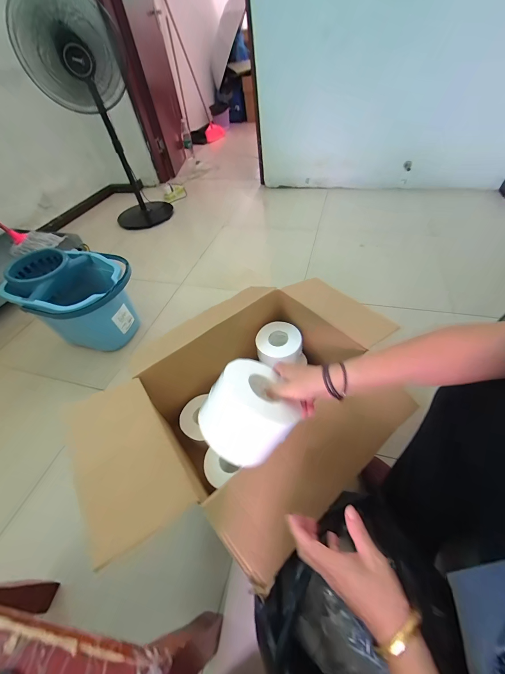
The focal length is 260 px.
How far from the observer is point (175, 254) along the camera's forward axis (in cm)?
160.4

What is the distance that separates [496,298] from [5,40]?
2.41 metres

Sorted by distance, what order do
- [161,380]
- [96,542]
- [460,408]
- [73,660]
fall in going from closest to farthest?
[73,660] < [96,542] < [460,408] < [161,380]

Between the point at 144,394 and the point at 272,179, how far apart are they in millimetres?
1656

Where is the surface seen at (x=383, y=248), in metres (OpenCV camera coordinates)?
(0.635, -0.433, 1.237)

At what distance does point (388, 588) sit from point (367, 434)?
0.27 meters

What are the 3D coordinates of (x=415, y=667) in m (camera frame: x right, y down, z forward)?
(0.149, 0.301, 0.246)

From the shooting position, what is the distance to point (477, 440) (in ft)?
1.43

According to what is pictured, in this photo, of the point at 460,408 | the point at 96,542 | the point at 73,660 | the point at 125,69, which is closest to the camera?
the point at 73,660

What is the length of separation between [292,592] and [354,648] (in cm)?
11.9

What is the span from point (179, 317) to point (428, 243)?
3.908 feet

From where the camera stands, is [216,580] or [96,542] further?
[216,580]

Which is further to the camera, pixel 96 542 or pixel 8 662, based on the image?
pixel 96 542

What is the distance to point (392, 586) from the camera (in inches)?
10.98

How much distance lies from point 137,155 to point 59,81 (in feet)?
1.33

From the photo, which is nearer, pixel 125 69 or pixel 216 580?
pixel 216 580

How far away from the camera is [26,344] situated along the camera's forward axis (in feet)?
3.67

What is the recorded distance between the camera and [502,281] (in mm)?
1308

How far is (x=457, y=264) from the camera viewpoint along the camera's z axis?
1318 mm

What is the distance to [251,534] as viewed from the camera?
435mm

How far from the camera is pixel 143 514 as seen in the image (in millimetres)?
427

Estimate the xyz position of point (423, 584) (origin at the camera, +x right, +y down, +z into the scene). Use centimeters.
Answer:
(25.6, 36.7, 39.6)

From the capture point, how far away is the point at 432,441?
0.47 m
